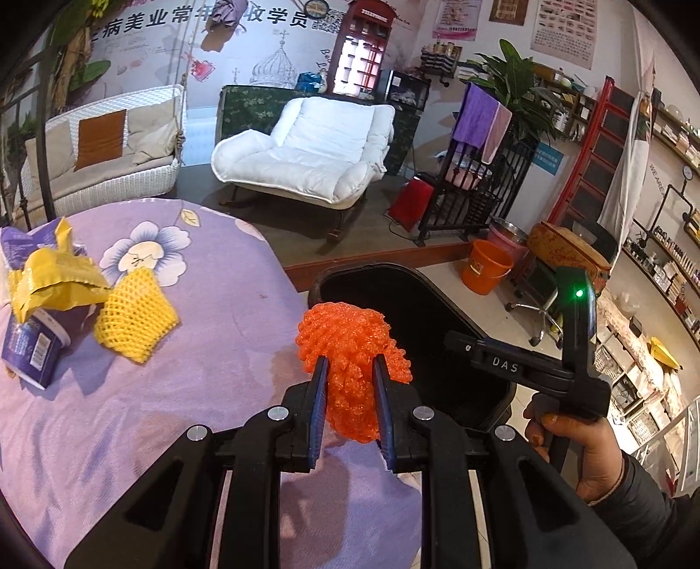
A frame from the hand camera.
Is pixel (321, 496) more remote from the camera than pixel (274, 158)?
No
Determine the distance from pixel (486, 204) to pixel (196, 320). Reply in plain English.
Roughly 198.7 centimetres in a straight line.
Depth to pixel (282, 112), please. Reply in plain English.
About 153.1 centimetres from the camera.
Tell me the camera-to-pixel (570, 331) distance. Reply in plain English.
Looks like 14.7 centimetres.
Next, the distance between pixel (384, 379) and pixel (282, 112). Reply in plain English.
Just about 200.1 centimetres.
